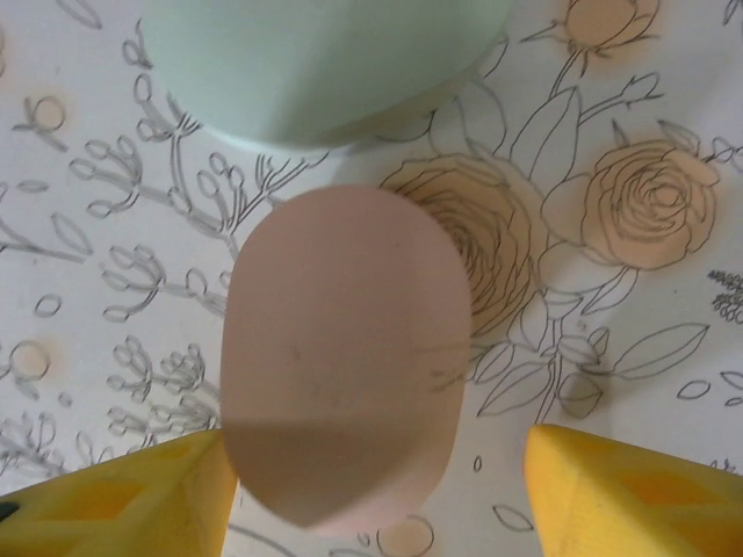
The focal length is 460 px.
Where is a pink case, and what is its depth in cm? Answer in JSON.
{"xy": [341, 348], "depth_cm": 6.6}
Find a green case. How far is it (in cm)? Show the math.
Pixel: (312, 59)
Edges: (160, 74), (467, 74)
Size in the image = 467 - 160 = 307 px
Physical size ≈ 4.8 cm
Depth = focal length * physical size / size in the image = 460 * 4.8 / 307 = 7.2 cm
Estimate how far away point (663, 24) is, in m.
0.09
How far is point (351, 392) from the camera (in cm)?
6.6
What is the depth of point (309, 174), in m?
0.09
